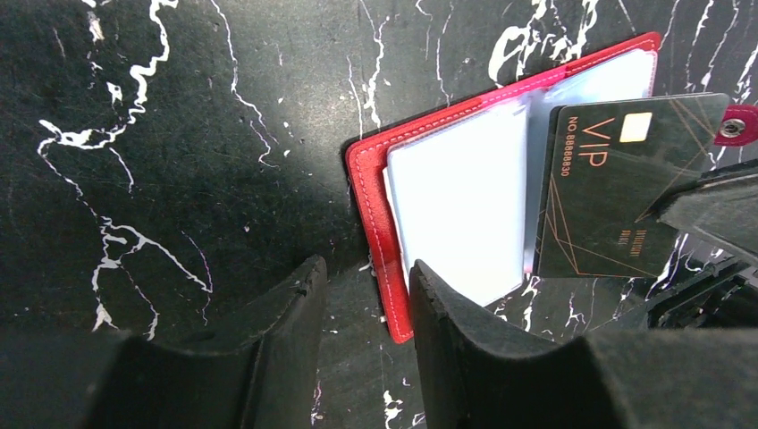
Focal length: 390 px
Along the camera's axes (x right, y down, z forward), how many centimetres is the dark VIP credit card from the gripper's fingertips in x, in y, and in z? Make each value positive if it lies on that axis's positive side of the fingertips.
10.1, -4.2, -0.3
